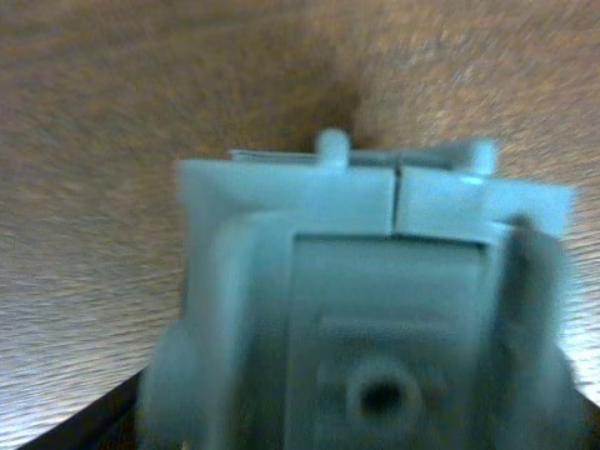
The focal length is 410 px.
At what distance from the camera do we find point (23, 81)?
4.03 inches

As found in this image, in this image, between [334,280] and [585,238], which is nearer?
[334,280]

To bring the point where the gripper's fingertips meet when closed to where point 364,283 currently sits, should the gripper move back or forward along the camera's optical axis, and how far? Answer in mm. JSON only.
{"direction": "back", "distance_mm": 32}

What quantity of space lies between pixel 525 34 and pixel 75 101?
0.366 ft

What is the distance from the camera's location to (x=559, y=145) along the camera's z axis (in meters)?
0.10

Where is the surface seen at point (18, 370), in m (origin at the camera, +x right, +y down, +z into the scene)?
(-0.075, 0.039, 0.114)

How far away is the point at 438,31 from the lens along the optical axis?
0.314ft

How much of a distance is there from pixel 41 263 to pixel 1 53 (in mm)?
51

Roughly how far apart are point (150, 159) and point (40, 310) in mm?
50

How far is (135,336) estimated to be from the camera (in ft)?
0.37

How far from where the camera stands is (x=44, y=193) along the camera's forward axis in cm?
10.6

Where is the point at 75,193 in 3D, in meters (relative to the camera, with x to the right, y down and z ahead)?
(-0.056, -0.008, 0.106)

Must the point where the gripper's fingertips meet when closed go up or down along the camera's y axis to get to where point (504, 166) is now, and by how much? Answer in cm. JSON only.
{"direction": "up", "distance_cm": 4.9}

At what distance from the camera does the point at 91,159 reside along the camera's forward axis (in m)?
0.10

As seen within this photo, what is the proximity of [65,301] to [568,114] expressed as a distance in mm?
139

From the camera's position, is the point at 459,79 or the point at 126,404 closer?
the point at 126,404

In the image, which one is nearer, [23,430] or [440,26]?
[440,26]

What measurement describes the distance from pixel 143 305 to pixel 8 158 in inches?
1.93

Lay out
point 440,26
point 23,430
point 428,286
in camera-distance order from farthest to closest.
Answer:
point 23,430 → point 440,26 → point 428,286

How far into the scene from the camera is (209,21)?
0.10 meters

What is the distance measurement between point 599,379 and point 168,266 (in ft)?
0.41

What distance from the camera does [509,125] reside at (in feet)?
0.32

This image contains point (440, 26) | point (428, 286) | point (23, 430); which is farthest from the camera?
point (23, 430)

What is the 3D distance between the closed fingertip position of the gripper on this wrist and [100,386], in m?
0.07

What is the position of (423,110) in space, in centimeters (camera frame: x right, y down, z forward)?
(3.1, -2.9, 9.9)

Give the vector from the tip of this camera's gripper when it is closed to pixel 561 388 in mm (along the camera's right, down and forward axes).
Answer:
(35, -8, -32)

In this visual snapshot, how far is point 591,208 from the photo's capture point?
0.331 feet
